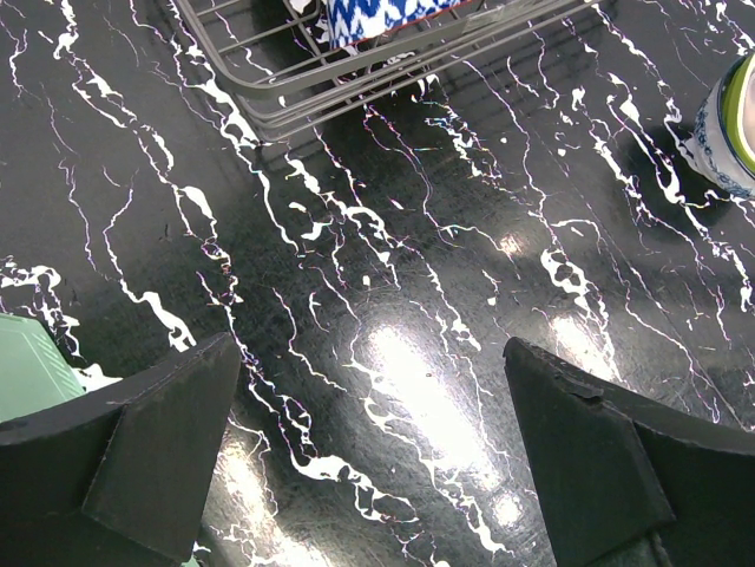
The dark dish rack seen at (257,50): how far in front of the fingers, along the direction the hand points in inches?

10.2

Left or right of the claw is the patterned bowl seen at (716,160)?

right

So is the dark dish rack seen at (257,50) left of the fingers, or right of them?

left

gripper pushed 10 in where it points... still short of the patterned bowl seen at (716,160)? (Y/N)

N.

